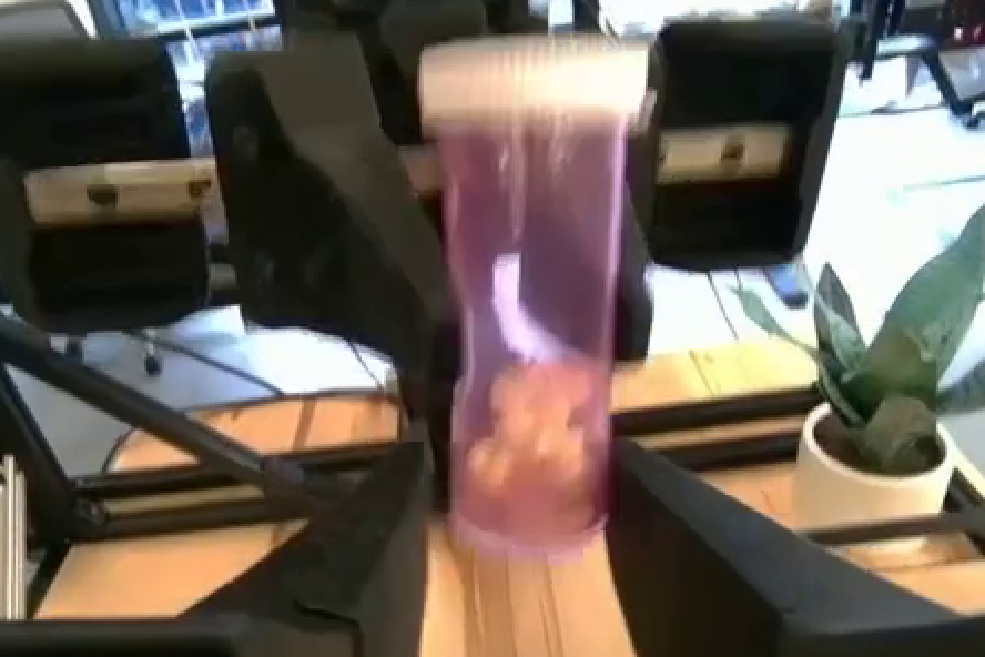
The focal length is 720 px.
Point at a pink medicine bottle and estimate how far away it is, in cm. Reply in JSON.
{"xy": [533, 98], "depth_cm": 8.2}
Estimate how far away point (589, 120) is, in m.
0.08
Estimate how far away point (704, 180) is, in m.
0.18
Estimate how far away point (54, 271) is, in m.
0.16
